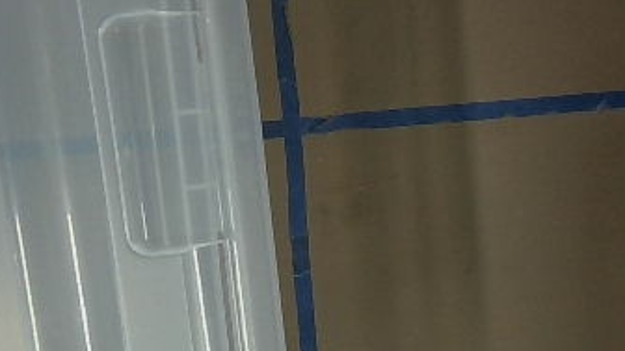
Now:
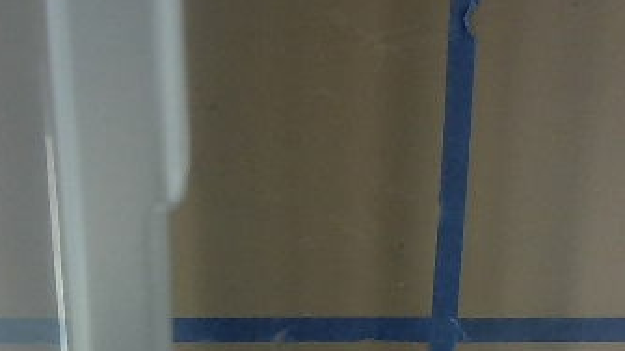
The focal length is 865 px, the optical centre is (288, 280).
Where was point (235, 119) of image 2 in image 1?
out of view
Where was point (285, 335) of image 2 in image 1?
[604, 104]
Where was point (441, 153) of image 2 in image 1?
out of view
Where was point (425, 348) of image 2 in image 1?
out of view
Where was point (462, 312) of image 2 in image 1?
out of view
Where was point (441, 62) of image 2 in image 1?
out of view
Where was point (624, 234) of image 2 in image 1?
out of view
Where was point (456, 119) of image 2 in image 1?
out of view
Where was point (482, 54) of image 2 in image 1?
out of view
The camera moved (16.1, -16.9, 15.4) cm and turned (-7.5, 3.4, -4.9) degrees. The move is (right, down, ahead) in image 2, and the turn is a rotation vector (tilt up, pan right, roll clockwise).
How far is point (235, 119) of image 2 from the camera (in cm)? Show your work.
In image 1: out of view, so can't triangulate
Depth ≈ 30.4 cm
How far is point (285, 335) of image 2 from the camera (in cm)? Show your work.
In image 1: (604, 104)
Lens distortion: small
With the camera's turn undone = (604, 104) rotated by (7.5, -3.4, 4.9) degrees = (575, 14)
Shift in y = 14 - 335 = -321 px
Pixels from centre = 14 - 280 = -266 px
Depth = (focal length * move down - pixels from centre * move ahead) / shift = (865 * (-16.9) - (-266) * 15.4) / (-321) = (-14618.5 - (-4096.4)) / (-321) = -10522.1 / (-321) = 32.8 cm
